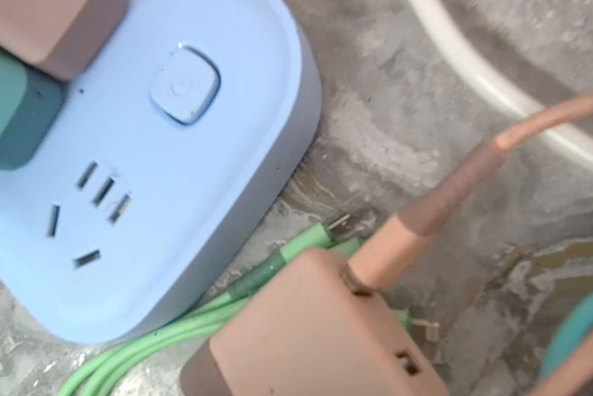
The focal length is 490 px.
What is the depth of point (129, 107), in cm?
12.3
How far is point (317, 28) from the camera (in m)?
0.141
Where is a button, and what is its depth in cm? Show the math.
Position in the image: (188, 79)
Opposite edges: (165, 112), (205, 59)
Span in pixels = √((205 - 165)² + (112 - 59)²) = 66 px
True span ≈ 1.5 cm
Distance from the camera = focal length · true span / span in pixels = 490 · 1.5 / 66 = 11.1 cm
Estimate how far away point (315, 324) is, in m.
0.101
